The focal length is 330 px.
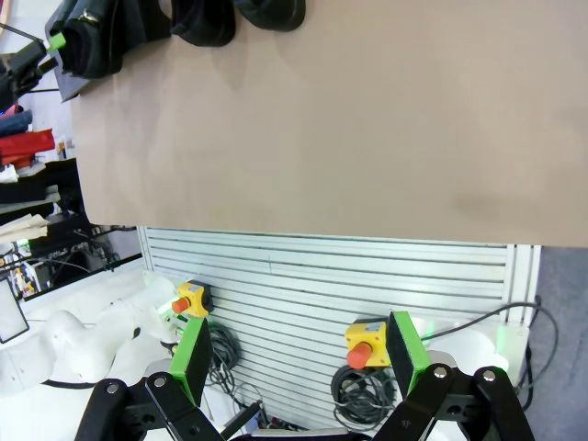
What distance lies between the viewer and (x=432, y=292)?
1.786 ft

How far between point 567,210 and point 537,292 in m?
1.05

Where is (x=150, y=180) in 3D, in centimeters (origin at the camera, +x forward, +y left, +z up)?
(66.6, 30.4, 9.5)

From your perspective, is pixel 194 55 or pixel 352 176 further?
pixel 194 55

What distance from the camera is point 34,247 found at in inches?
90.50

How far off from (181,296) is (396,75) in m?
0.75

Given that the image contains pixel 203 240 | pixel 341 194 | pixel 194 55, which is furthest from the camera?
pixel 203 240

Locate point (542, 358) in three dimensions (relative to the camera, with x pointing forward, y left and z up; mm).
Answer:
(1060, -1072, -574)

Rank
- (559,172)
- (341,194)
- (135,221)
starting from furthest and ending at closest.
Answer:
(135,221) → (341,194) → (559,172)

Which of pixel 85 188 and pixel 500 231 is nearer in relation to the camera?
pixel 500 231

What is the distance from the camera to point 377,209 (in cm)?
42.2

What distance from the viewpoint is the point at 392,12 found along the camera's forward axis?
1.105 ft

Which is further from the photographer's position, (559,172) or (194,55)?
(194,55)

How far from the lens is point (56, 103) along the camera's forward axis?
9.602 ft

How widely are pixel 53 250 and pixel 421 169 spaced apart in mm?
3179

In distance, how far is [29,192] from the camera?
4.908ft

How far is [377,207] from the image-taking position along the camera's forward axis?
1.381ft

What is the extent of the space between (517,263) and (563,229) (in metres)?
0.17

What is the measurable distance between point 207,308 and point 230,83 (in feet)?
1.96

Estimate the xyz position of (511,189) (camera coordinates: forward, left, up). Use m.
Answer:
(0.323, -0.249, 0.040)

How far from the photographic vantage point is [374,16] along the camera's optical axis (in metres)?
0.35

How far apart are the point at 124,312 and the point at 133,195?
33.2 centimetres

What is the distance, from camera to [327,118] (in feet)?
1.39
